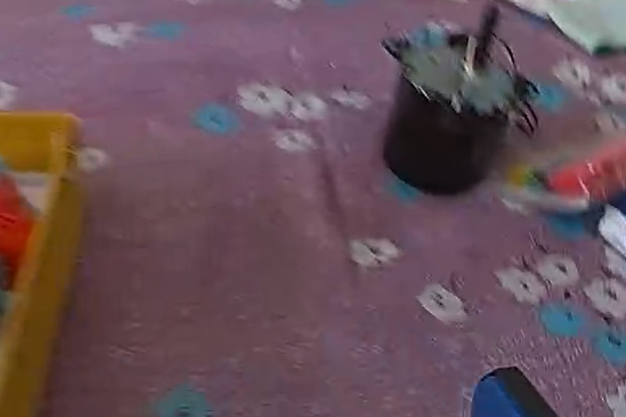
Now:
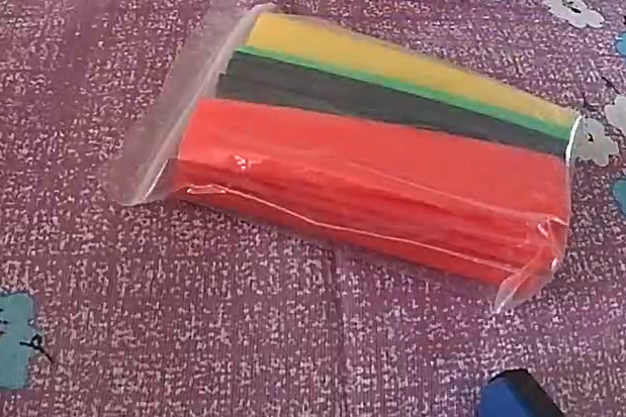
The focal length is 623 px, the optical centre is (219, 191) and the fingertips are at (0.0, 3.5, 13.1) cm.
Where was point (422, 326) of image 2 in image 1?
[427, 399]
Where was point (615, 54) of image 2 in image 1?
[547, 227]
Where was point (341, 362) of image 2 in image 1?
out of view
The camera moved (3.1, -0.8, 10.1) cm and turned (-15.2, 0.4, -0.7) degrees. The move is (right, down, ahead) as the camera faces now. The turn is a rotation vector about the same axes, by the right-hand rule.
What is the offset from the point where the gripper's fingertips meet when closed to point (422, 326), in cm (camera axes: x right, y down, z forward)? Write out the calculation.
In image 1: (427, 399)
Lens distortion: too large to triangulate
Depth by eye ≈ 11.9 cm
Right of the camera ≈ 4.1 cm
Down from the camera ≈ 2.7 cm
Offset = (right, down, depth) - fingertips = (4.1, 2.7, 11.9) - (0.0, 3.5, 13.1) = (4.1, -0.8, -1.2) cm
Between the fingers? maybe
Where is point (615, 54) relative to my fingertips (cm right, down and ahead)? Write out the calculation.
In image 1: (547, 227)
Lens distortion: too large to triangulate
Depth by eye ≈ 16.5 cm
Right of the camera ≈ 12.6 cm
Down from the camera ≈ -4.4 cm
Offset = (right, down, depth) - fingertips = (12.6, -4.4, 16.5) - (0.0, 3.5, 13.1) = (12.6, -7.9, 3.4) cm
Between the fingers? no
